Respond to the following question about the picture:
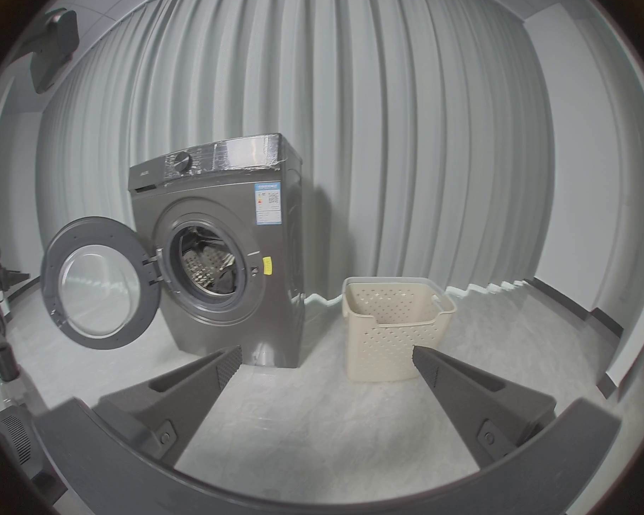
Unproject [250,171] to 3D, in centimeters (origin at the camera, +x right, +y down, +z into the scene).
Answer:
(-18.6, -22.3, 43.1)

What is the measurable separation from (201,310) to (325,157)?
3.046 ft

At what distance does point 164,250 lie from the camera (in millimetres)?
527

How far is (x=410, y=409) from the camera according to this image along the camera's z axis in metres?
0.50

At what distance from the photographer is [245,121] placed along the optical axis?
0.84m

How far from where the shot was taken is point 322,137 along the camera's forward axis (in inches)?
34.41

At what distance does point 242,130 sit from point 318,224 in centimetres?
71.0

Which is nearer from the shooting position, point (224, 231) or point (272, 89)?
point (224, 231)

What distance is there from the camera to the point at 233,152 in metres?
0.42

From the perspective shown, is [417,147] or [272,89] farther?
[417,147]

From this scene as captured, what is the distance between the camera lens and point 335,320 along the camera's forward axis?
3.360ft

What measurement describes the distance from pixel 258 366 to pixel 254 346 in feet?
0.46

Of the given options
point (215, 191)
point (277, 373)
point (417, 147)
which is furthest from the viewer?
point (417, 147)

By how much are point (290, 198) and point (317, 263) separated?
638 millimetres

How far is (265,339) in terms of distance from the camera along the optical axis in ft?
2.06

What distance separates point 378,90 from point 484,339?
1.48 metres

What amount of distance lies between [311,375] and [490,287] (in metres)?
1.54

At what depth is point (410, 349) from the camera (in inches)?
21.99

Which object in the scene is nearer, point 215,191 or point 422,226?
point 215,191

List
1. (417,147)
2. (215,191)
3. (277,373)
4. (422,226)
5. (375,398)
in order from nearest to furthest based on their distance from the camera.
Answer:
(215,191) → (375,398) → (277,373) → (417,147) → (422,226)

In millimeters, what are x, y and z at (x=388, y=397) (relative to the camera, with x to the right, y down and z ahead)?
(247, 521, 561)

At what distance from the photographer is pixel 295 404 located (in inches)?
21.64

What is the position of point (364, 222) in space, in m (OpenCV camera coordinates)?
(0.250, -0.207, 1.054)
